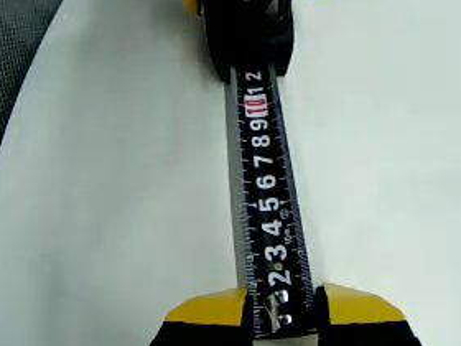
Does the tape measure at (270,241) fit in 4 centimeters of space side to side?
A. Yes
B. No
A. Yes
